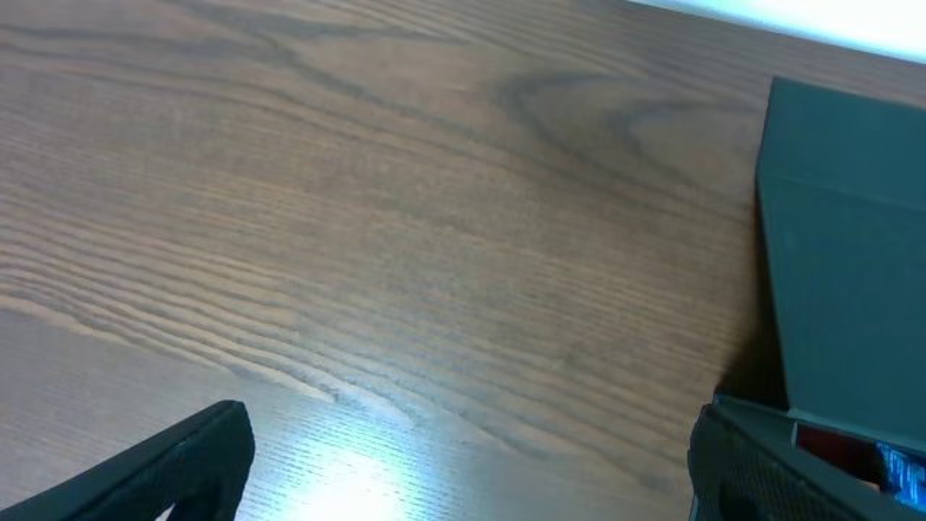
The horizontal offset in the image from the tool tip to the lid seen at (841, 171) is 10.9 in right.
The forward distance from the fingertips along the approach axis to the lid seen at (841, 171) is 10.6 in.
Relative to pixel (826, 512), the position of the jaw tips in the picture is higher.
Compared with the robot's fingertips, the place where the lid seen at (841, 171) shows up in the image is higher.
